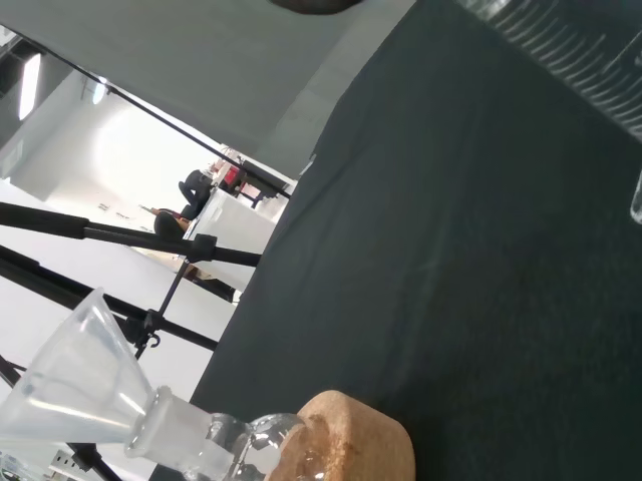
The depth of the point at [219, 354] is 698 millimetres.
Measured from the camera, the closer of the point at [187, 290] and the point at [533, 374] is the point at [533, 374].
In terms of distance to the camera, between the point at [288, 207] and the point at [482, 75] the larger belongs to the point at [288, 207].
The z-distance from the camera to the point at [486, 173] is 312 millimetres.
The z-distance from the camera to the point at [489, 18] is 151 millimetres.
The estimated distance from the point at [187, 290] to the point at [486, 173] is 2402 millimetres.
